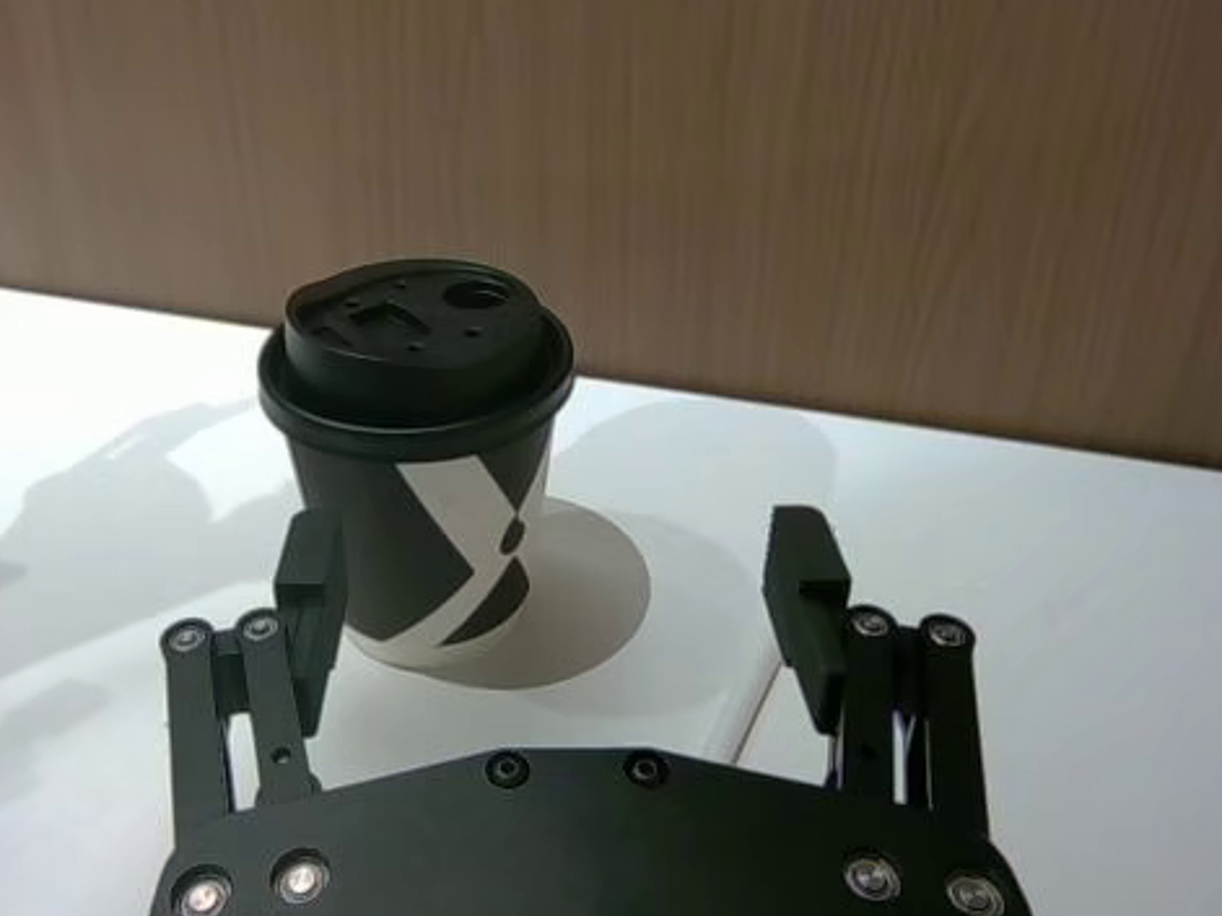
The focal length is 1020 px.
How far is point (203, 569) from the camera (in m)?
0.356
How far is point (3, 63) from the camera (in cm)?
48.9
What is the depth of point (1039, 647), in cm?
32.3
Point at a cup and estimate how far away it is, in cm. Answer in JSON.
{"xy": [416, 377], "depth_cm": 26.0}
